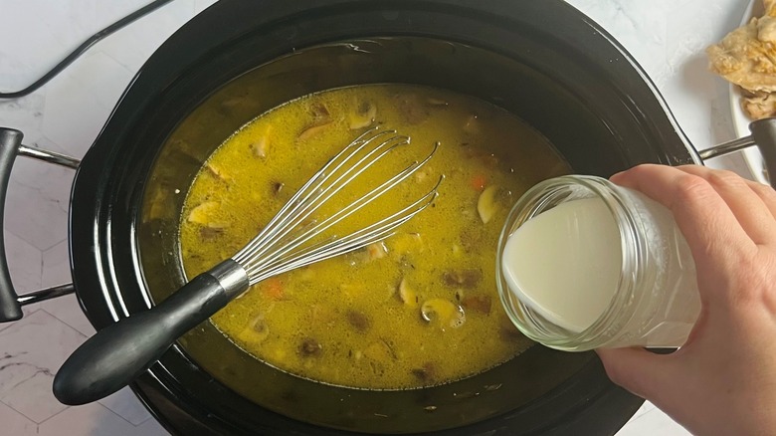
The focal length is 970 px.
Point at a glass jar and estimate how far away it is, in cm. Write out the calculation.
Location: (640, 273)
Edges: (504, 227), (699, 311)
Size in pixels = √((699 - 504)² + (311 - 227)²) = 212 px
True size ≈ 10.4 cm
Depth = focal length · true size / size in pixels = 970 · 10.4 / 212 = 47.6 cm
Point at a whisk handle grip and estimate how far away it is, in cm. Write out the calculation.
Location: (139, 340)
Edges: (56, 396), (243, 271)
Size in pixels = √((243 - 56)² + (396 - 271)²) = 225 px
True size ≈ 11.4 cm
Depth = focal length · true size / size in pixels = 970 · 11.4 / 225 = 49.1 cm
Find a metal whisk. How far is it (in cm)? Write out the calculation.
Location: (242, 271)
Edges: (57, 396), (436, 145)
Size in pixels = √((436 - 57)² + (396 - 145)²) = 455 px
True size ≈ 25.4 cm
Depth = focal length · true size / size in pixels = 970 · 25.4 / 455 = 54.1 cm
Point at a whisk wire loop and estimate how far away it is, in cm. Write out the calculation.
Location: (315, 194)
Edges: (246, 272), (437, 144)
Size in pixels = √((437 - 246)² + (272 - 144)²) = 230 px
True size ≈ 15.3 cm
Depth = focal length · true size / size in pixels = 970 · 15.3 / 230 = 64.5 cm
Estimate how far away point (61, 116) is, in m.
0.65
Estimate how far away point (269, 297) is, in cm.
65.2
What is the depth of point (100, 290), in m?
0.56
